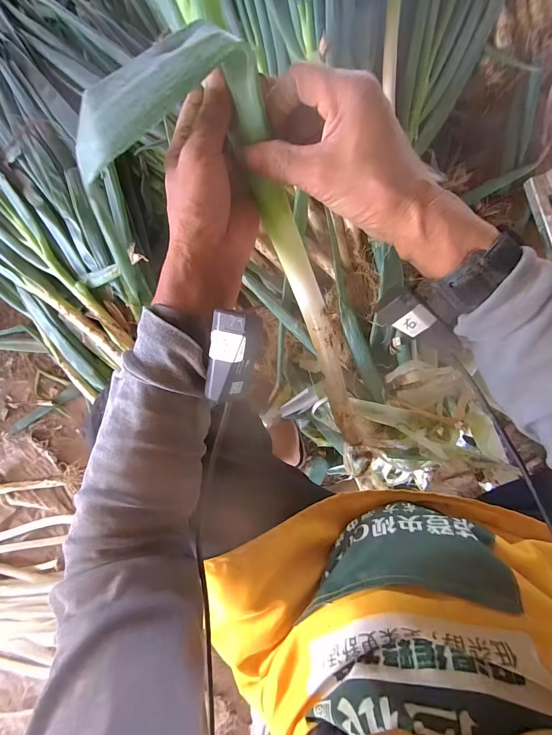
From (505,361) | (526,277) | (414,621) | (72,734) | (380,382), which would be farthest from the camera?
(380,382)

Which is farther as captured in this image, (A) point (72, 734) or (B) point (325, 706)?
(B) point (325, 706)

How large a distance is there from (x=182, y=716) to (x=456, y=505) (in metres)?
0.354

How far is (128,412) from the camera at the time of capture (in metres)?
0.250

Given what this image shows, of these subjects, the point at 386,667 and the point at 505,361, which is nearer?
the point at 505,361

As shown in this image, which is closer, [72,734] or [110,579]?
[72,734]

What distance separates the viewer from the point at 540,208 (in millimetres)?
609

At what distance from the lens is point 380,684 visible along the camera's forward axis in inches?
10.68

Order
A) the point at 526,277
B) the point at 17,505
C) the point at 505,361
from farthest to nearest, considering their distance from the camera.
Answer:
1. the point at 17,505
2. the point at 505,361
3. the point at 526,277

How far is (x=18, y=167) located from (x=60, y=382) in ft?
1.609

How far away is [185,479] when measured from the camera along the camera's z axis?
26.7cm

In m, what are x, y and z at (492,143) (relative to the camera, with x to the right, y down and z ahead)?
(0.543, -0.562, 0.812)

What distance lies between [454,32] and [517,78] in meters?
0.182

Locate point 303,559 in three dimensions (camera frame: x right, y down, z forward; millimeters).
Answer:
(31, 218, 366)

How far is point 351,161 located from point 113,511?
29.1cm

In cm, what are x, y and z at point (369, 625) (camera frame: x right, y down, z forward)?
(8.4, 23.0, 28.9)

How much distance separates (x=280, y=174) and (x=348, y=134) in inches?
2.09

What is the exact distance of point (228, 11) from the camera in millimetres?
655

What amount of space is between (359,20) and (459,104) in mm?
321

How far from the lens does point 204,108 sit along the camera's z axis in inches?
8.88

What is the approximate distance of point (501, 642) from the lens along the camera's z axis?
10.30 inches

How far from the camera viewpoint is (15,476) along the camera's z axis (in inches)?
32.05

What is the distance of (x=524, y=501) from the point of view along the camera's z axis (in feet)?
1.587
